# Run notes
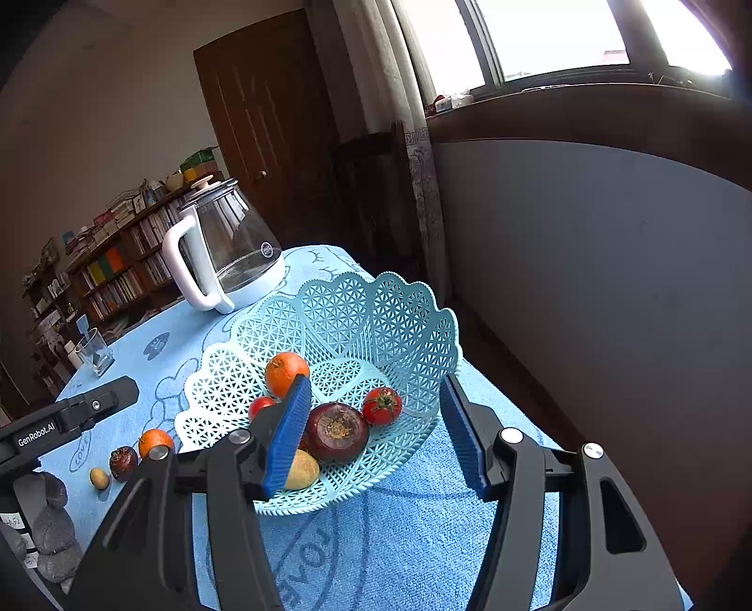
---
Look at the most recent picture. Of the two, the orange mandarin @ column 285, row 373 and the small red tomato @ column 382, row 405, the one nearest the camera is the small red tomato.
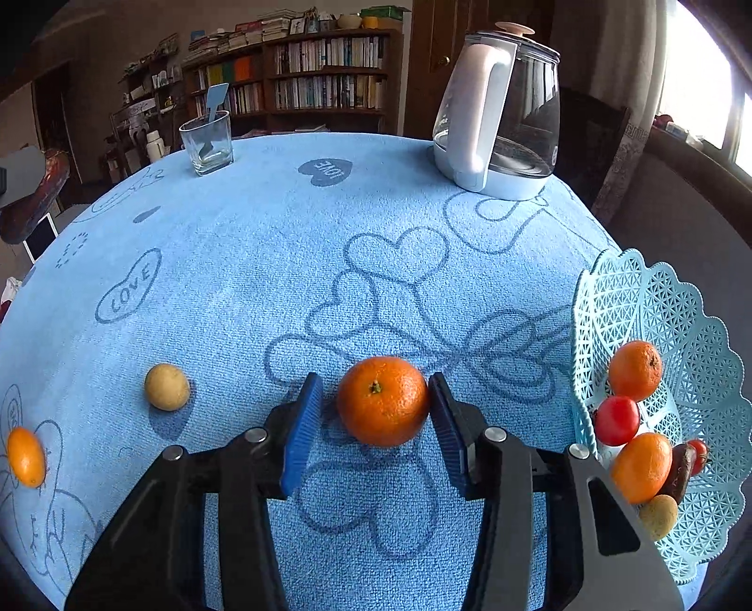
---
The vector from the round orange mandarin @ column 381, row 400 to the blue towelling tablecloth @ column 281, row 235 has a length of 0.16 metres.
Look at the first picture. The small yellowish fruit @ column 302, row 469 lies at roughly 0.14 metres from the camera.
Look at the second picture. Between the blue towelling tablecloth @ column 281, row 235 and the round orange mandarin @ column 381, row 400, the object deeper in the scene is the blue towelling tablecloth.
